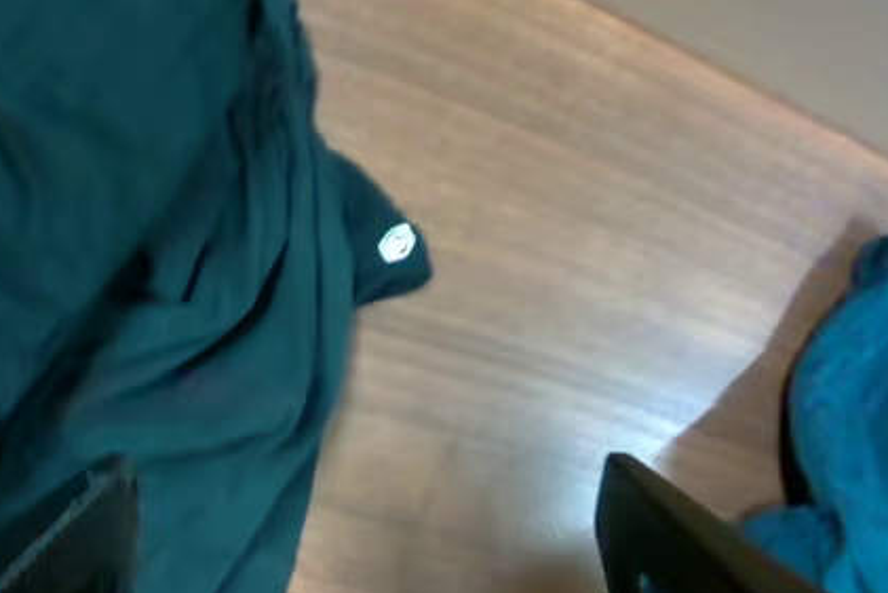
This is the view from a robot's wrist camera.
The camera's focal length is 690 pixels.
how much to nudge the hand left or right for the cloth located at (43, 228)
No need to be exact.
0.11 meters to the left to line up with the cloth located at (43, 228).

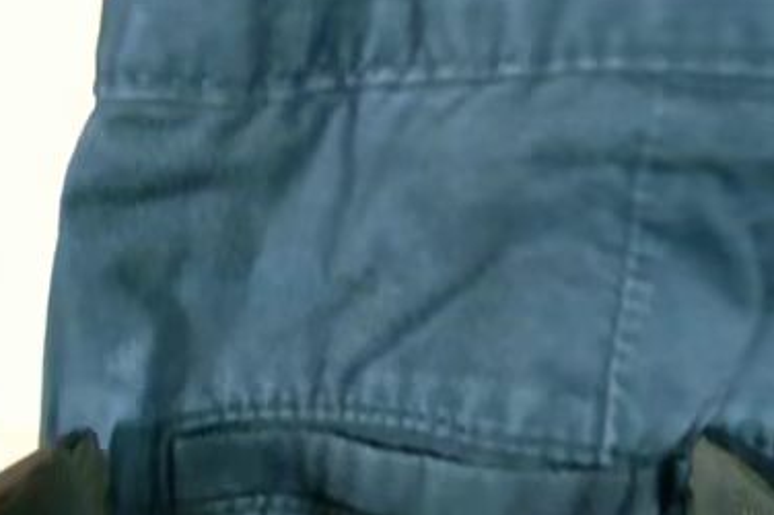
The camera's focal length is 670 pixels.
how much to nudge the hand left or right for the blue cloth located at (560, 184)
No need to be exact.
0.03 meters to the right to line up with the blue cloth located at (560, 184).

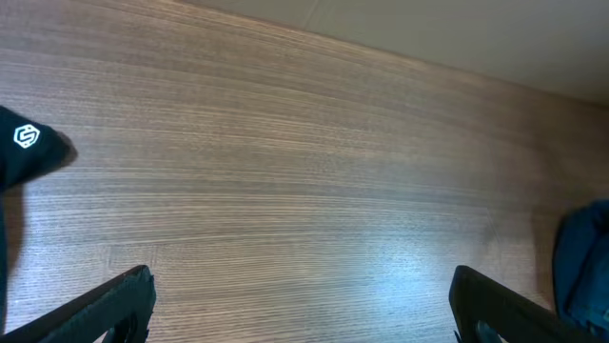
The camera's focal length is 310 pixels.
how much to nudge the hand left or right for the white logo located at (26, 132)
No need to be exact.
0.23 meters to the left to line up with the white logo located at (26, 132).

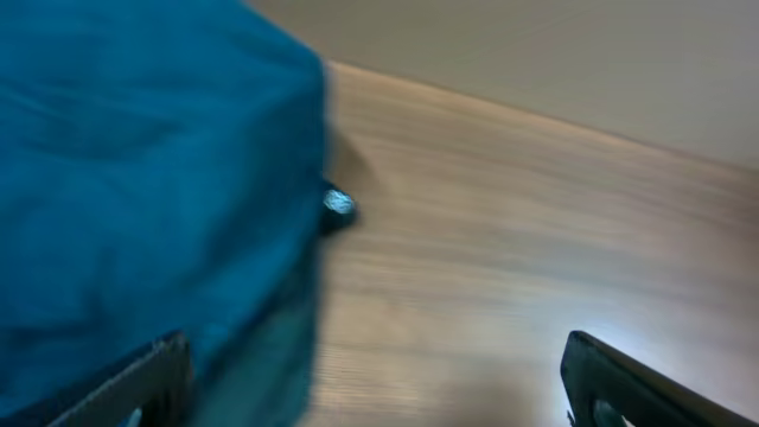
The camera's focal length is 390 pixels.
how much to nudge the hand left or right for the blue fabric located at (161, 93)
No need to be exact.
0.14 meters to the left to line up with the blue fabric located at (161, 93).

